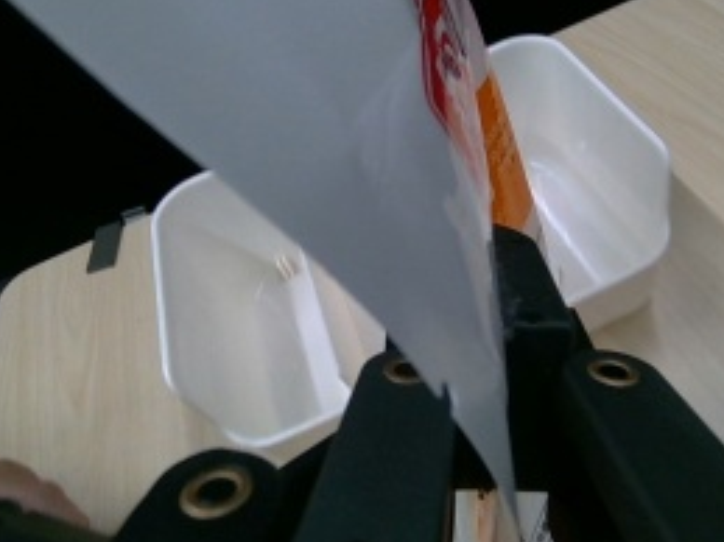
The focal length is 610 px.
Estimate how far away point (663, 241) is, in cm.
27.5
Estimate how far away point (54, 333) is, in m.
0.411
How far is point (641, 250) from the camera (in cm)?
31.0
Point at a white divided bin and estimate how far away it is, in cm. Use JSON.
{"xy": [594, 152], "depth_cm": 33.0}
